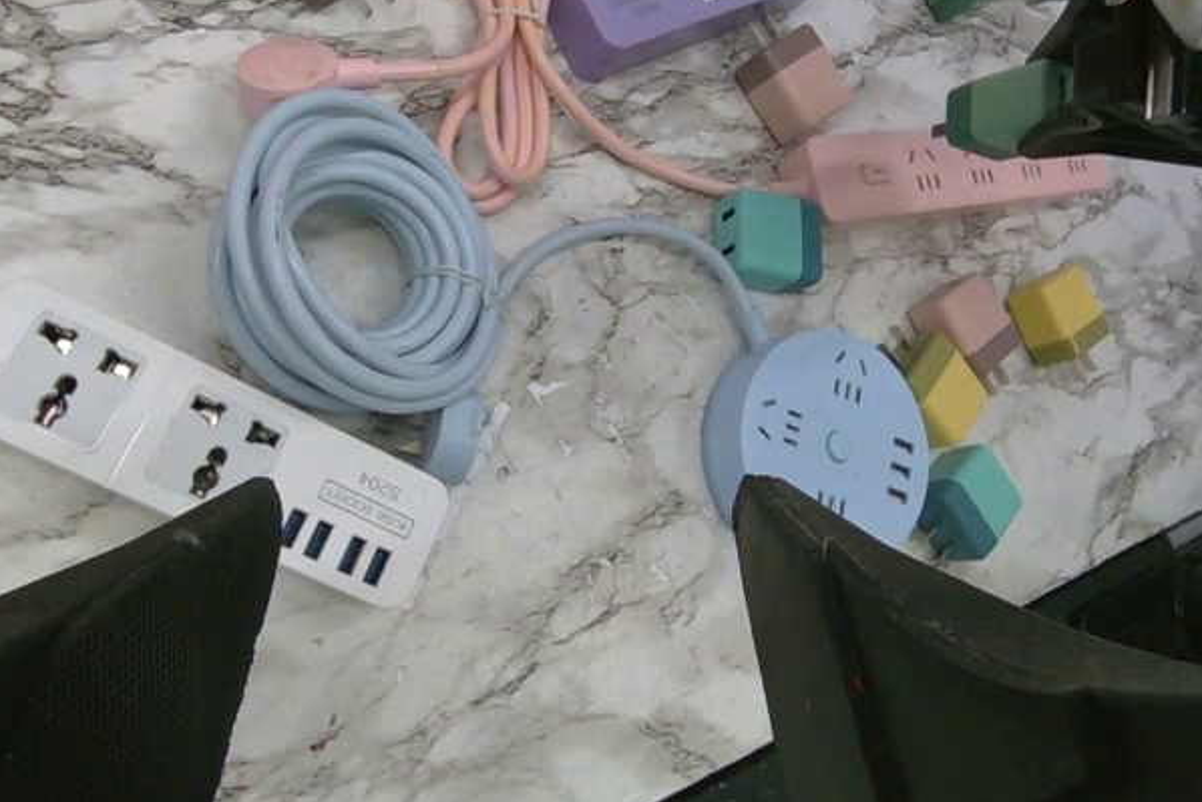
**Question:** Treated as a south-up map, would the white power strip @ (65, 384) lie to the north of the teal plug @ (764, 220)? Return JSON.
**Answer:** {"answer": "yes"}

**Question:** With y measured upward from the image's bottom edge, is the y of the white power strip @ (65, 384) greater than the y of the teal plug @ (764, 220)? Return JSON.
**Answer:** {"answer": "no"}

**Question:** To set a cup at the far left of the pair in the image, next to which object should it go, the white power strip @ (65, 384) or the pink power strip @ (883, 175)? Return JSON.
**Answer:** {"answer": "the white power strip"}

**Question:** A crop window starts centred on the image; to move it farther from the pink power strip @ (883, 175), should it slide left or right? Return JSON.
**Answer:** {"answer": "left"}

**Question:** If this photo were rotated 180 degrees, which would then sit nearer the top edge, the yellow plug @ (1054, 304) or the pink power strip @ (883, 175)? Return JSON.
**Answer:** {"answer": "the yellow plug"}

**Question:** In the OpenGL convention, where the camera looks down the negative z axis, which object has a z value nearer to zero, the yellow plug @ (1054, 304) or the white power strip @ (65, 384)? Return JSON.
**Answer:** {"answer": "the white power strip"}

